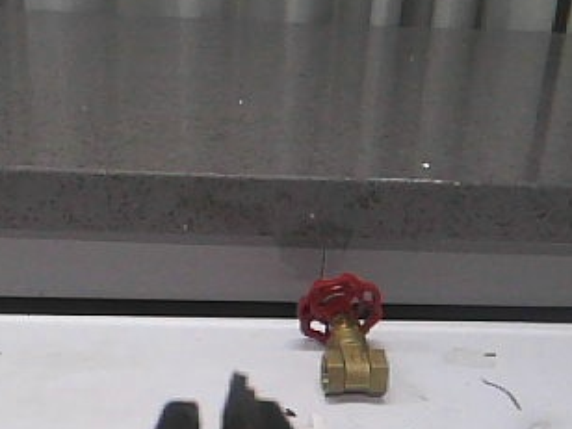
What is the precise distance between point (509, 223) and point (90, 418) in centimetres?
28.4

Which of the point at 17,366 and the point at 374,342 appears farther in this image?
the point at 374,342

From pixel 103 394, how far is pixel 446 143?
30.3 cm

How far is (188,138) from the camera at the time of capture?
0.614 meters

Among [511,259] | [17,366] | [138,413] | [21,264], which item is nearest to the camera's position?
[138,413]

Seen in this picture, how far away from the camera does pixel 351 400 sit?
1.624 ft

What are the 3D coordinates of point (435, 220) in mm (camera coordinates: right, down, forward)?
(92, 4, 571)

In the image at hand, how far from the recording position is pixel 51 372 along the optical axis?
19.49 inches

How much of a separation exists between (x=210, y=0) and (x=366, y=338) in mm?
692

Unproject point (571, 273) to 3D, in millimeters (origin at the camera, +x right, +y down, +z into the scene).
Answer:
(182, 39, 599)

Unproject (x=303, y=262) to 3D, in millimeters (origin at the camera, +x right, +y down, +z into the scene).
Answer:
(11, 31, 575)

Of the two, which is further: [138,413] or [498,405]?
[498,405]

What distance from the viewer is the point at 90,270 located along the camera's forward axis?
0.560m

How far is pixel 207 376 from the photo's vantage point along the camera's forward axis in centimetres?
50.5

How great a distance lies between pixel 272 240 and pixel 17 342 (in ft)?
0.543

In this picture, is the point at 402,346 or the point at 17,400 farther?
the point at 402,346

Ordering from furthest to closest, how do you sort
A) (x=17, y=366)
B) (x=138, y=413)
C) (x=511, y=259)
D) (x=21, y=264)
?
1. (x=511, y=259)
2. (x=21, y=264)
3. (x=17, y=366)
4. (x=138, y=413)

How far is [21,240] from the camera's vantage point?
547mm

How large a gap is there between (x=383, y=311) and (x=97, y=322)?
0.603 ft

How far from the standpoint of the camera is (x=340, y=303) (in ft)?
1.738

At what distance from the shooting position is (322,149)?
612mm

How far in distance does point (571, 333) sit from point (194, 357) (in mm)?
246

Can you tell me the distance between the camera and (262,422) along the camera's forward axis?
0.115 m
